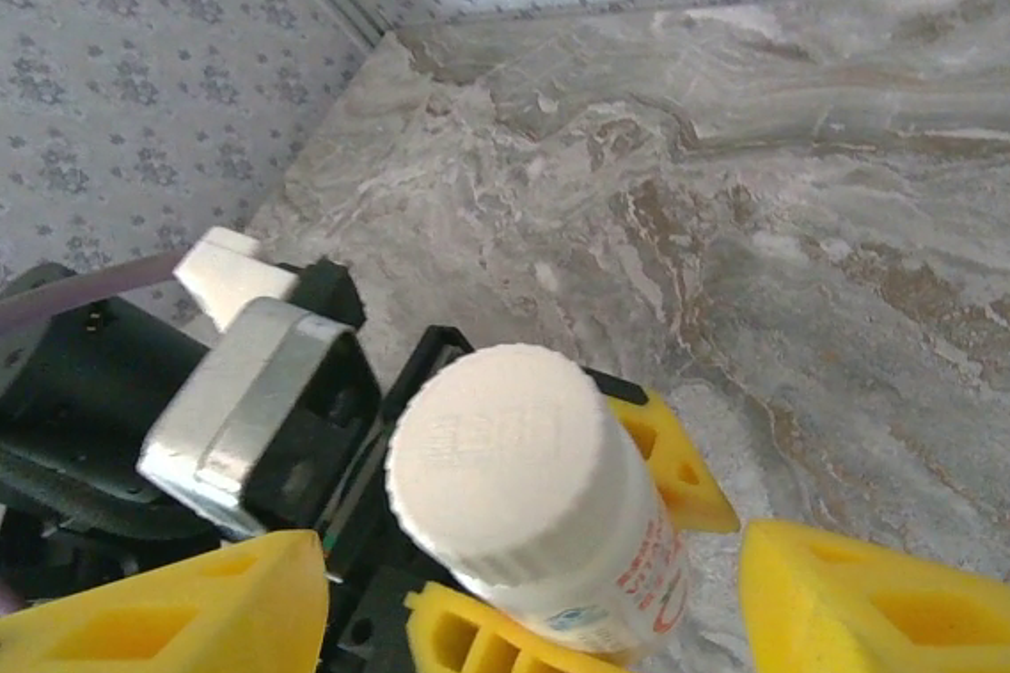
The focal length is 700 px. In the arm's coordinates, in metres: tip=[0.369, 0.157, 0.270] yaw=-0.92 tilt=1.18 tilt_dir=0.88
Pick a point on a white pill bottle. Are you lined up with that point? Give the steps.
White pill bottle: pixel (505, 473)
Spot straight below the gripper: below the picture
Gap right in the picture: about -0.010 m
Gap up in the picture: about 0.019 m
Picture right, in the arm's axes = (cos(yaw), sin(yaw)) = (cos(-0.92), sin(-0.92)) = (0.606, -0.796)
Picture up, in the arm's axes = (-sin(yaw), cos(yaw)) = (0.796, 0.606)
Move = gap right * picture right + gap up * picture up = -0.010 * (0.606, -0.796) + 0.019 * (0.796, 0.606) = (0.009, 0.019) m
Goal = tip + move = (0.369, 0.157) + (0.009, 0.019) = (0.378, 0.176) m
Distance to move = sqrt(0.009^2 + 0.019^2) = 0.021 m
Lined up (within 0.02 m)? 0.021 >= 0.02, so no
